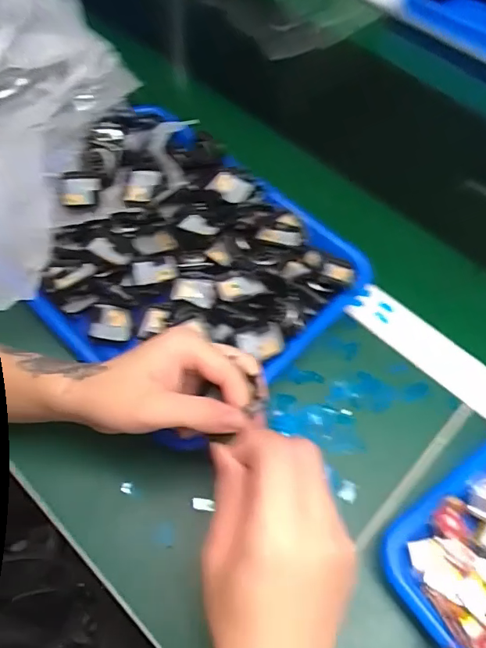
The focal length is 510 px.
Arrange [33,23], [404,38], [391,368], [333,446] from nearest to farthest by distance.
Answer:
1. [333,446]
2. [391,368]
3. [33,23]
4. [404,38]

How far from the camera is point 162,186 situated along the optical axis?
497 millimetres

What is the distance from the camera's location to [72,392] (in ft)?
1.10

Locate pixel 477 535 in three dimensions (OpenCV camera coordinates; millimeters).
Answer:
(173, 157, 374)

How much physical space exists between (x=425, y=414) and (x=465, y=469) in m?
0.06

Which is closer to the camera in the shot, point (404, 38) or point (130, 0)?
point (404, 38)

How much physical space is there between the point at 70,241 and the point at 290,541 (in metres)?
0.36

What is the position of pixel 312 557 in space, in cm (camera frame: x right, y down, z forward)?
(3.2, 10.8, 23.5)

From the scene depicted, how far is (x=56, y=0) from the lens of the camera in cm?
53.4

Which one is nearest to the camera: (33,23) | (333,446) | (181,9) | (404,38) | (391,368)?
(333,446)

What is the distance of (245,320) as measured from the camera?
44.7 cm

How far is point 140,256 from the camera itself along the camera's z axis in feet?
1.58

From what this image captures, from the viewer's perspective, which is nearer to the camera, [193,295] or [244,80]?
[193,295]

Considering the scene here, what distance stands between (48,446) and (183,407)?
0.17 m

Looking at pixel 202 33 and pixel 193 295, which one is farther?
pixel 202 33

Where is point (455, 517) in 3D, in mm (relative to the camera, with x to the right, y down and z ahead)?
(152, 138, 361)

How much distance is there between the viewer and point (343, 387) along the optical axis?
44.1 centimetres

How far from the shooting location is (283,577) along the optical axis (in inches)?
9.06

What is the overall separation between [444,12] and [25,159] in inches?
23.93

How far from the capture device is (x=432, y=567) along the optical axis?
0.36m

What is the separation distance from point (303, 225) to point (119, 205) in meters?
0.18

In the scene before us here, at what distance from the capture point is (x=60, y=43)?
50.5 cm

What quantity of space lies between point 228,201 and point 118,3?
87.7 cm
